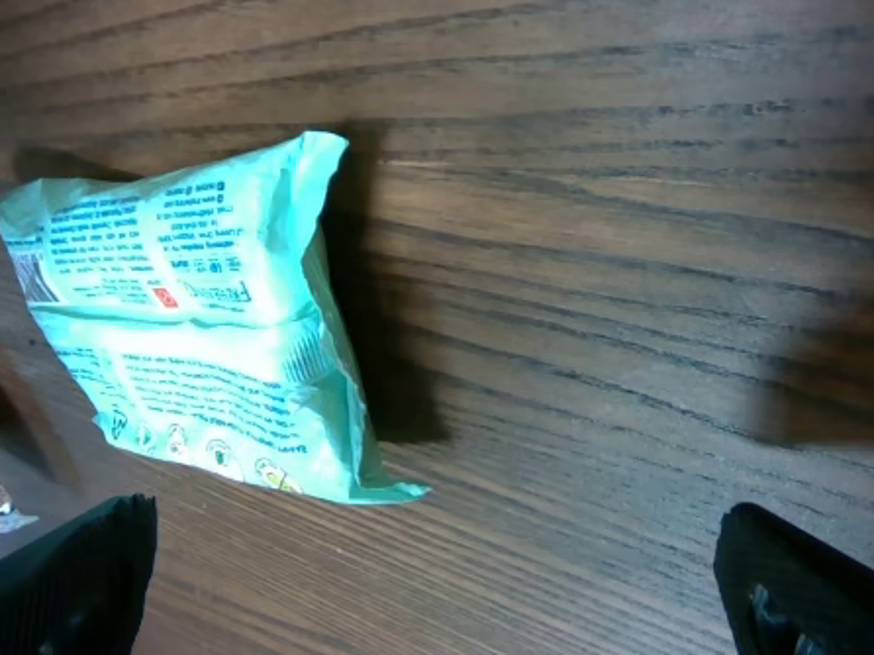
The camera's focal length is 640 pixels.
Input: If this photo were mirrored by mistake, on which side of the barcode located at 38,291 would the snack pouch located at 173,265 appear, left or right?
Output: left
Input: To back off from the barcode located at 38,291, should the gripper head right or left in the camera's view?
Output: right
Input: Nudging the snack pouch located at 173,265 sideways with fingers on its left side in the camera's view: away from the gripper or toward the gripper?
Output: toward the gripper
